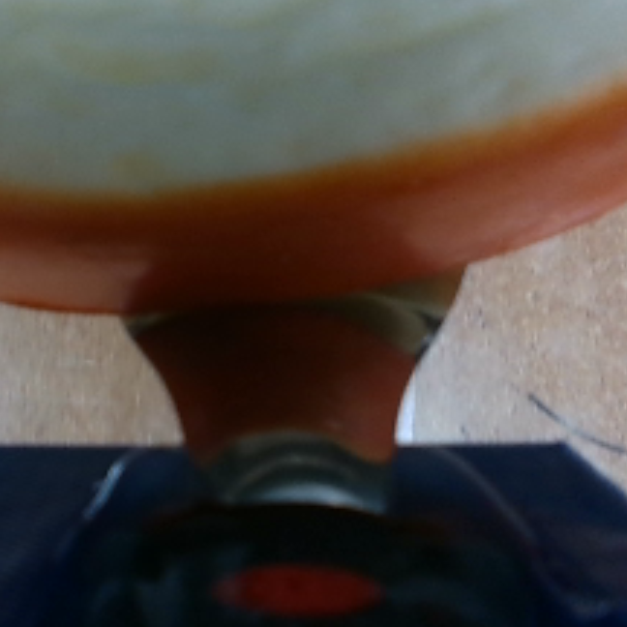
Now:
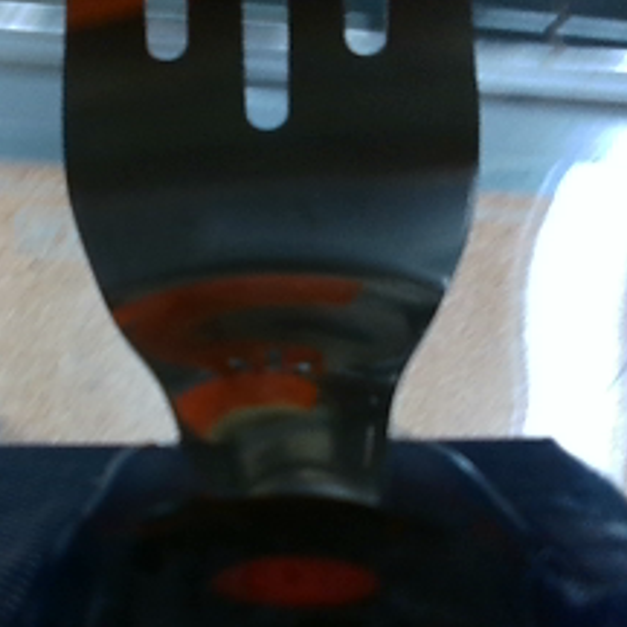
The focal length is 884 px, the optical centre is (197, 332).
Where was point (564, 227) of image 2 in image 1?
out of view
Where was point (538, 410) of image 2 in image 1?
out of view
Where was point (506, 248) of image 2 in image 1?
out of view
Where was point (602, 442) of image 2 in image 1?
out of view
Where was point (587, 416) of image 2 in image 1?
out of view
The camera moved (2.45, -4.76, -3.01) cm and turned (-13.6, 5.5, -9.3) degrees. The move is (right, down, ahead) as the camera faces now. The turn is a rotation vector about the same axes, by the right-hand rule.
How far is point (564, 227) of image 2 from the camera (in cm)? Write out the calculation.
In image 1: out of view, so can't triangulate
Depth ≈ 29.1 cm
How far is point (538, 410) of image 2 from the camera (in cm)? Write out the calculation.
In image 1: out of view, so can't triangulate
Depth ≈ 30.7 cm
